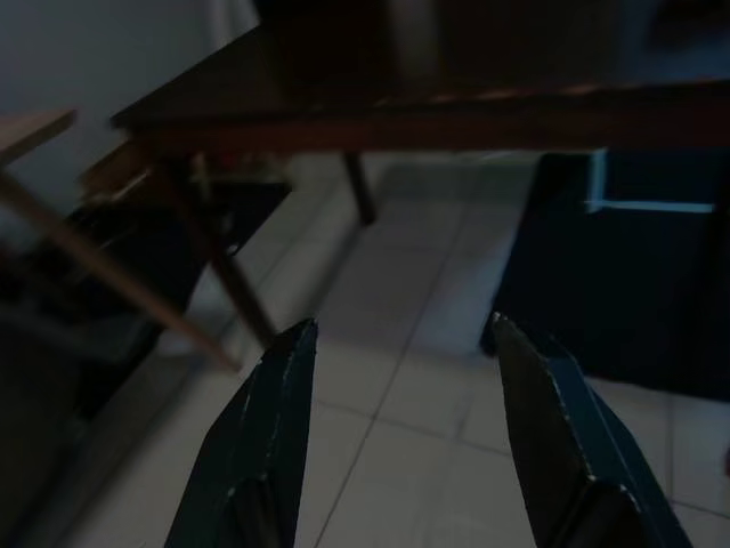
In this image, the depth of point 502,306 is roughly 42 inches.
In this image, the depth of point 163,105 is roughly 30 inches.
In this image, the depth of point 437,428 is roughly 35 inches.
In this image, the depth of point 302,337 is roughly 4 inches.
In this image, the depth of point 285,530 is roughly 3 inches.
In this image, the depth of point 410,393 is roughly 38 inches.
